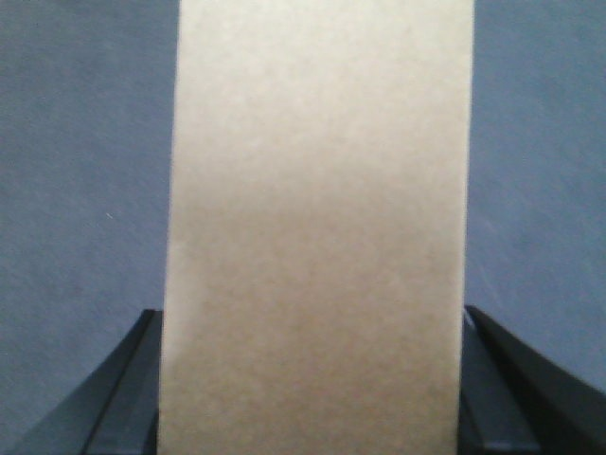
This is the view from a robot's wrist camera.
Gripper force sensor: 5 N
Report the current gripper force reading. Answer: 5 N
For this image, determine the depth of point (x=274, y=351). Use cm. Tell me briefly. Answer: The depth is 7.7 centimetres.
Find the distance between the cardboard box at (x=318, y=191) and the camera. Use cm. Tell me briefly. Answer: It's 7.6 centimetres away.
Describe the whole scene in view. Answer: A plain tan or light brown object, possibly cardboard, fills the middle of the view from top to bottom. Behind it is a dark blue-grey surface with a few tiny pale specks. Dark, blurry gripper parts show at the lower left and lower right.
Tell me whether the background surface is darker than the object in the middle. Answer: Yes, it is darker.
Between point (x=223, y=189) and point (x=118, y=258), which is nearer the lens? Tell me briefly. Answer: Pretty sure it's point (x=223, y=189).
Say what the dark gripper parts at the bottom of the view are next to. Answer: They are on either side of a plain tan object.
